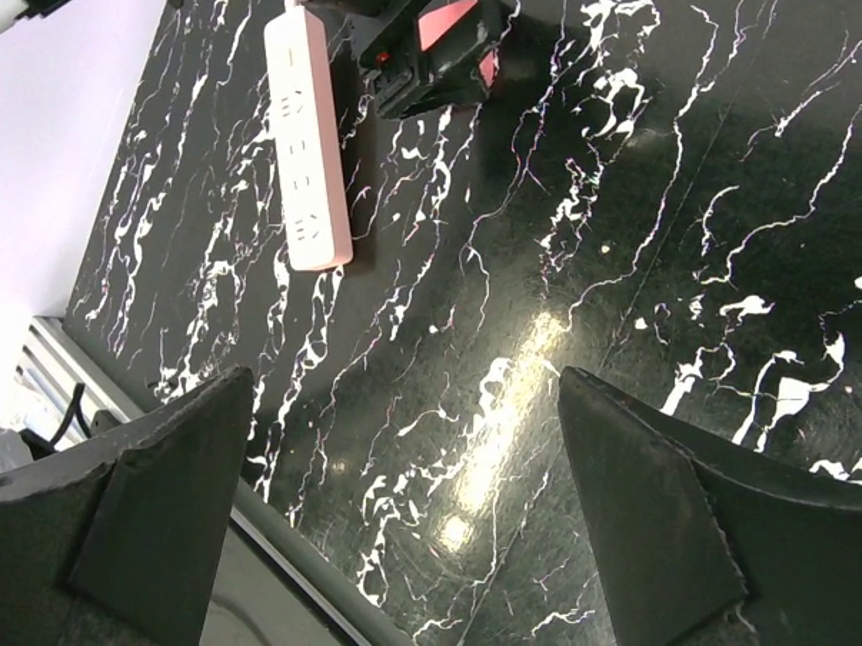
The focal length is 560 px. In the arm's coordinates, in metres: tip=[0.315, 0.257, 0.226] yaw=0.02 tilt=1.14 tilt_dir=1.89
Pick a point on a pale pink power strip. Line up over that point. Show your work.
Pale pink power strip: pixel (305, 127)
Where the gripper would land: (606, 394)
Error right in the picture ≈ -0.195 m
Error up in the picture ≈ 0.203 m
Picture right, in the arm's axes = (cos(yaw), sin(yaw)) = (cos(0.02), sin(0.02)) = (1.000, 0.020)
Picture up, in the arm's axes = (-sin(yaw), cos(yaw)) = (-0.020, 1.000)
Move = error right × picture right + error up × picture up = -0.195 × (1.000, 0.020) + 0.203 × (-0.020, 1.000) = (-0.199, 0.199) m
New position = tip + move = (0.315, 0.257) + (-0.199, 0.199) = (0.116, 0.456) m
Distance to move = √((-0.199)² + 0.199²) = 0.281 m
Lined up before moving (within 0.02 m)? 0.281 ≥ 0.02, so no
